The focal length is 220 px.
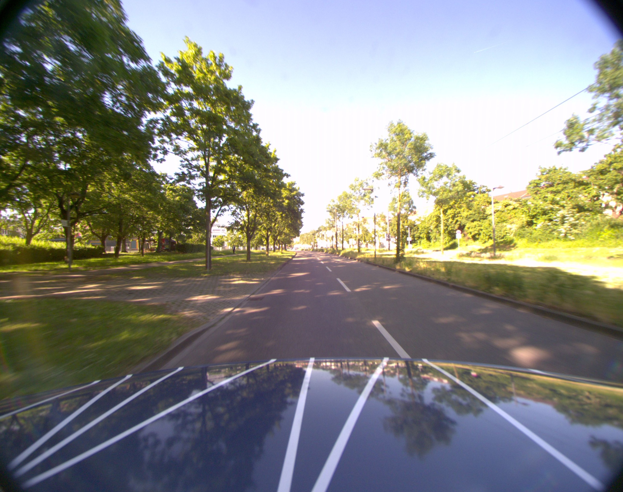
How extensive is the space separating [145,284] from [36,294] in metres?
2.98

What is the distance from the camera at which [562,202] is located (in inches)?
933

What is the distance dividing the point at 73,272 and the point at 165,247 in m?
41.1

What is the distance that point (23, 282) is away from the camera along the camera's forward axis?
9334 mm

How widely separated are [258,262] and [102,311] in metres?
14.7

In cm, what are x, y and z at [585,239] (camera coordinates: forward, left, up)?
(2146, -2674, 83)

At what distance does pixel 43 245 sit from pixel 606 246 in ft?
176

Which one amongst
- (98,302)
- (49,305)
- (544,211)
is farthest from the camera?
(544,211)

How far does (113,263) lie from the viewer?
18.3 metres

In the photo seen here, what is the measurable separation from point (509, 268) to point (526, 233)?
21.5 metres

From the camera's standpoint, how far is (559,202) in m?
26.2

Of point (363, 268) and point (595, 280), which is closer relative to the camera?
point (595, 280)

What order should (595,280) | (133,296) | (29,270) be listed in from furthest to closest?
(29,270)
(595,280)
(133,296)

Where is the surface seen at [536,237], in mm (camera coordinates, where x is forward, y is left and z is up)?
(25619, -26234, 1326)

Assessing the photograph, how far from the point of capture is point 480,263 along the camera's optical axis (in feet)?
50.8

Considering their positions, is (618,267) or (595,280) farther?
(618,267)

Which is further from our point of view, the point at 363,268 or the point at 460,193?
the point at 460,193

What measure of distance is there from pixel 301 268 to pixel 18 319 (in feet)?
41.5

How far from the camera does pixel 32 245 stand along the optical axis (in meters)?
20.8

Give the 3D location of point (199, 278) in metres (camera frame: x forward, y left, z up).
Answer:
(11.20, 5.81, -1.51)

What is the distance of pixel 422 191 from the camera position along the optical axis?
25.9m

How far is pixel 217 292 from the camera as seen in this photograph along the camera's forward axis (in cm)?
815

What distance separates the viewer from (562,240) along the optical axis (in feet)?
76.7
